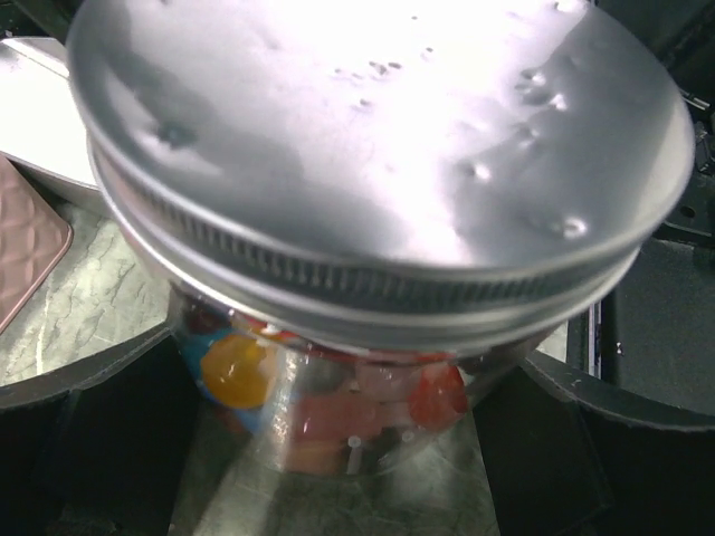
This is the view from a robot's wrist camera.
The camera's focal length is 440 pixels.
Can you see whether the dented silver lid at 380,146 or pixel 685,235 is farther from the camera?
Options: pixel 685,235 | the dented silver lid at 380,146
pixel 685,235

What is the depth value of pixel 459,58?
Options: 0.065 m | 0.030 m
0.065 m

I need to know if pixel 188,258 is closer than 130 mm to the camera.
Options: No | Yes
Yes

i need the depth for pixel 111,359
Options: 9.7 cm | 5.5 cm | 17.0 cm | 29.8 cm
9.7 cm

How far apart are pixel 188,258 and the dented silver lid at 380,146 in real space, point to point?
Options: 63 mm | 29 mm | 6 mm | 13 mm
29 mm

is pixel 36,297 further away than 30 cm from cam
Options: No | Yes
No

